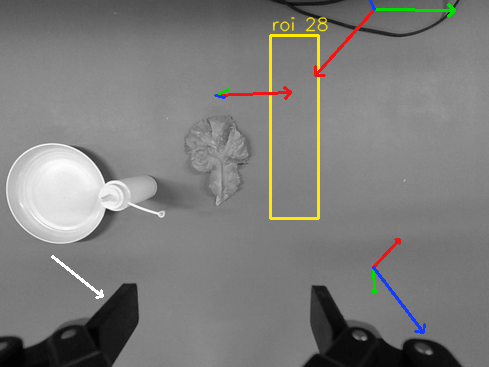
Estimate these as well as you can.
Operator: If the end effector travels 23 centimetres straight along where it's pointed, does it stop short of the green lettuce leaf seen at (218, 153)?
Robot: yes
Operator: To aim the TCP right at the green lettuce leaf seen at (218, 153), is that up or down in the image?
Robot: up
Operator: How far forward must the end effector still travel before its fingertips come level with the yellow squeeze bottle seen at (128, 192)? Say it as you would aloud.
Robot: thirty centimetres
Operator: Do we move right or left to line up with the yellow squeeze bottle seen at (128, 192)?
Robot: left
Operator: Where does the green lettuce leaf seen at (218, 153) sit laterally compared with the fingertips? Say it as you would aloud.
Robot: left by four centimetres
